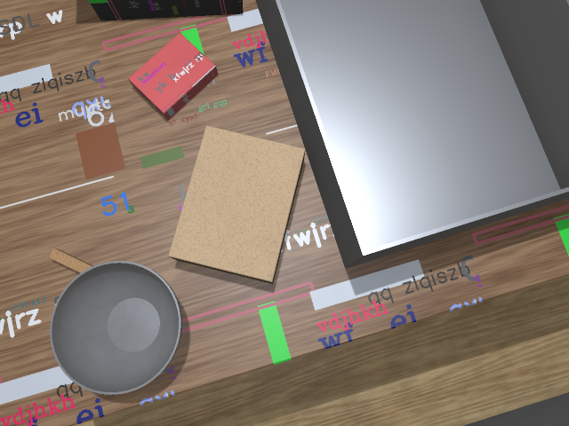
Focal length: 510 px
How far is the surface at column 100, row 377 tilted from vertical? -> 24 deg
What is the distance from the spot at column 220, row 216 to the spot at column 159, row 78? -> 19.5 centimetres
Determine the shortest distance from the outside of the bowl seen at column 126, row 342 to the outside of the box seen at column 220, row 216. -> 2.2 centimetres
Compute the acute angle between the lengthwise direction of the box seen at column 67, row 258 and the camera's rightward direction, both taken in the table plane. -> 25 deg
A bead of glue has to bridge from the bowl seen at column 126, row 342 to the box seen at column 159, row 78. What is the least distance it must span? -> 18.8 centimetres
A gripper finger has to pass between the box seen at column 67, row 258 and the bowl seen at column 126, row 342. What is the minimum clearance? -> 2.2 centimetres
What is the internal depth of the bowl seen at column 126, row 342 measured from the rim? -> 6.4 centimetres
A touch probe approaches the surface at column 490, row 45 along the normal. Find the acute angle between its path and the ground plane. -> 90 deg
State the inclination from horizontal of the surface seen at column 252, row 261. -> 0 deg
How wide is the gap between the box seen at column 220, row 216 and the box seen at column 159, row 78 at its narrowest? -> 5.6 centimetres
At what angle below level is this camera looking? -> 79 deg
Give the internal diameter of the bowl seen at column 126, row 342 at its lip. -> 13.1 centimetres
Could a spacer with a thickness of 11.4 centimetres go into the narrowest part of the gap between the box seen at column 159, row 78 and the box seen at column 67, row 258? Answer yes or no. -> yes
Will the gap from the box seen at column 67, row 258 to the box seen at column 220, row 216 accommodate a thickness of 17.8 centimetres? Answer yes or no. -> no
